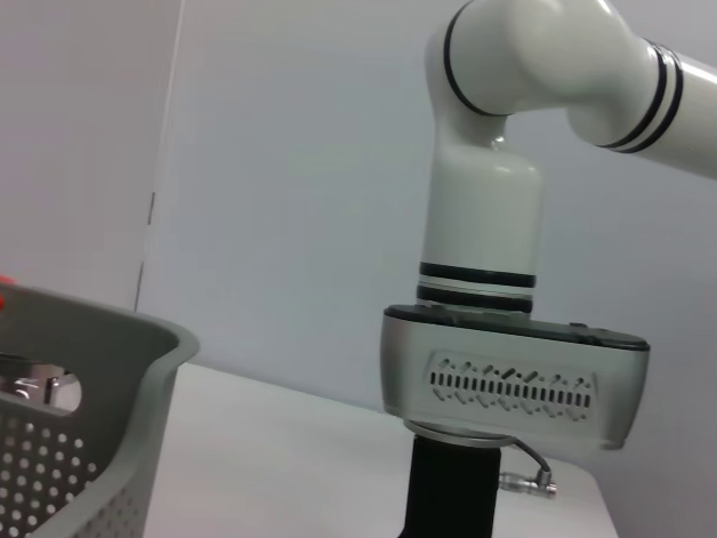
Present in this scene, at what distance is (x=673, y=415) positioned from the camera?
0.805 m

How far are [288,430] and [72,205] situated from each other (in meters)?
0.335

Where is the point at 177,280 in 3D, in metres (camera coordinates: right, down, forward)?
(-0.234, 0.015, 0.901)

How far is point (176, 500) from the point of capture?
0.555 m

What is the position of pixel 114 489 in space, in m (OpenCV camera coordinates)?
(-0.089, 0.081, 0.255)

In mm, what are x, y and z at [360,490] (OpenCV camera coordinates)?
(2, 202, 635)

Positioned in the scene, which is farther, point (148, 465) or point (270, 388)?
point (270, 388)

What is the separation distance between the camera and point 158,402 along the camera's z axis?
0.929ft

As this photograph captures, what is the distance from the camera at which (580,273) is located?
2.648 feet

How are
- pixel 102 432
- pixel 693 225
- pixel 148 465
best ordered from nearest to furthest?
pixel 148 465
pixel 102 432
pixel 693 225

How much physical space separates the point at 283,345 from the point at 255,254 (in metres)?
0.121

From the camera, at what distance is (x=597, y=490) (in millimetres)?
767

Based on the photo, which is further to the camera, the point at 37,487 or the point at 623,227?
the point at 623,227

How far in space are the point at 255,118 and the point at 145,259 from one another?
23.5 centimetres

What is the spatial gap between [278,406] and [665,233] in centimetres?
47.9

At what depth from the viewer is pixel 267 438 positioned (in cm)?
70.8

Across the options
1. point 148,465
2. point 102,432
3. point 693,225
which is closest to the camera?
point 148,465

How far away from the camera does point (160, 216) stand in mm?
897

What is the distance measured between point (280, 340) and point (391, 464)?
9.51 inches

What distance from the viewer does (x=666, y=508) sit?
81.8 centimetres

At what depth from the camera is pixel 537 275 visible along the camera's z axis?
81.6 centimetres

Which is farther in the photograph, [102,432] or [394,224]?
[394,224]

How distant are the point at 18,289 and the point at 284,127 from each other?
1.728ft
